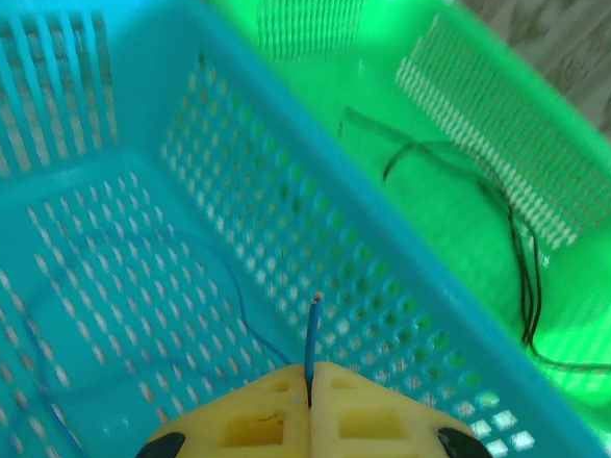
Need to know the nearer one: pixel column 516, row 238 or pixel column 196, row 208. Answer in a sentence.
Weighing pixel column 516, row 238 against pixel column 196, row 208 for camera distance, the nearer is pixel column 196, row 208.
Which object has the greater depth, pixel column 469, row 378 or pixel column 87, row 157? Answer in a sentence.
Of the pair pixel column 469, row 378 and pixel column 87, row 157, the one farther out is pixel column 87, row 157.
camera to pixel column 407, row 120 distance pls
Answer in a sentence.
The depth at pixel column 407, row 120 is 41.6 cm.
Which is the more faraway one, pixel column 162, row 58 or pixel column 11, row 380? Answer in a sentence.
Between pixel column 162, row 58 and pixel column 11, row 380, the more distant from the lens is pixel column 162, row 58.
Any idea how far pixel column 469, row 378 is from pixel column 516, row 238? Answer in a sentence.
In the real scene, pixel column 469, row 378 and pixel column 516, row 238 are separated by 24.3 cm, point to point.
